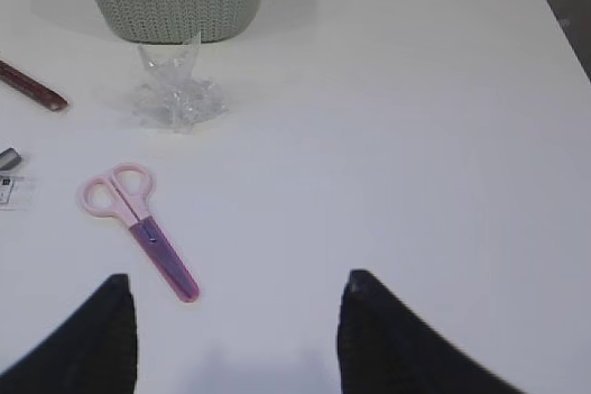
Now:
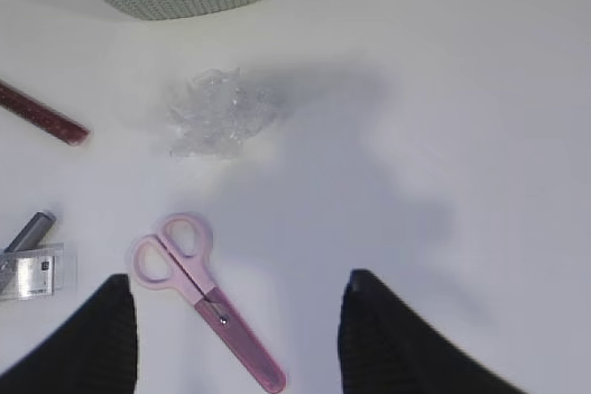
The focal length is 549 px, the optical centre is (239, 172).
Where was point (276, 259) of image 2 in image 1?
[206, 204]
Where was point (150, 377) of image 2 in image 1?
[77, 282]
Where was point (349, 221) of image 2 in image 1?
[270, 184]
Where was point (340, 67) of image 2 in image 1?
[276, 86]
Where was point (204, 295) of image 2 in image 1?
[139, 221]
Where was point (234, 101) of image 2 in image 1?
[192, 97]
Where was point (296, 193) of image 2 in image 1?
[230, 161]
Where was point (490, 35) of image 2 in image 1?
[389, 80]
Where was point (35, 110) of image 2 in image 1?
[29, 81]
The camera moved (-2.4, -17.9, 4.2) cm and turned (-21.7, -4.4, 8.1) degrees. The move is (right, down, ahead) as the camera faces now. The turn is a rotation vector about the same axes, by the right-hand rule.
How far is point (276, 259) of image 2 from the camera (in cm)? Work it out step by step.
Match in image 1: (206, 204)
Lens distortion: small
Without the rotation = (206, 204) rotated by (21.7, 4.4, -8.1) degrees = (238, -8)
Disparity in y = -8 - 259 = -267 px
Pixels from centre = -8 - 172 = -180 px
Depth = (focal length * move down - pixels from centre * move ahead) / disparity = (549 * (-17.9) - (-180) * 4.2) / (-267) = (-9827.1 - (-756)) / (-267) = -9071.1 / (-267) = 34.0 cm
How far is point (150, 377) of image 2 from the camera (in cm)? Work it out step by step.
Match in image 1: (77, 282)
Lens distortion: small
Without the rotation = (77, 282) rotated by (21.7, 4.4, -8.1) degrees = (126, 90)
Disparity in y = 90 - 377 = -287 px
Pixels from centre = 90 - 172 = -82 px
Depth = (focal length * move down - pixels from centre * move ahead) / disparity = (549 * (-17.9) - (-82) * 4.2) / (-287) = (-9827.1 - (-344.4)) / (-287) = -9482.7 / (-287) = 33.0 cm
